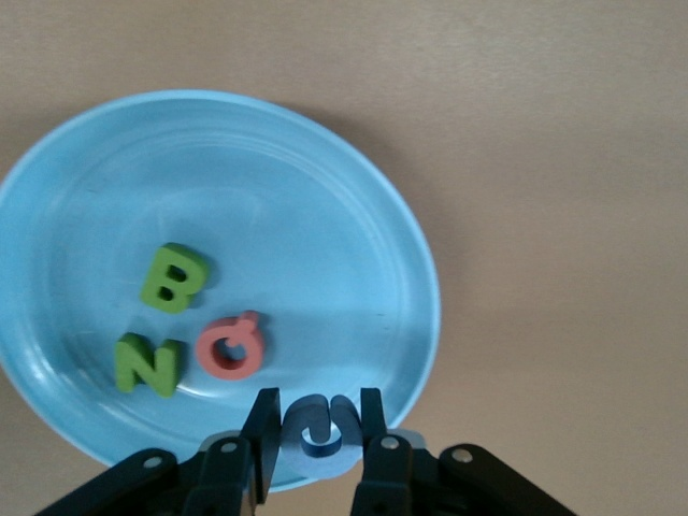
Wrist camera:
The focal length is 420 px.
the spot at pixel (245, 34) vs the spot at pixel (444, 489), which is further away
the spot at pixel (245, 34)
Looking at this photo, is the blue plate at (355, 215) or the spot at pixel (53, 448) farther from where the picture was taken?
the spot at pixel (53, 448)
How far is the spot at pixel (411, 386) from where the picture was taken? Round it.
0.20 m
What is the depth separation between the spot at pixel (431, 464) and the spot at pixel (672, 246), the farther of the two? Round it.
0.09 m
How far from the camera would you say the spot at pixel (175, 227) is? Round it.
0.19 m
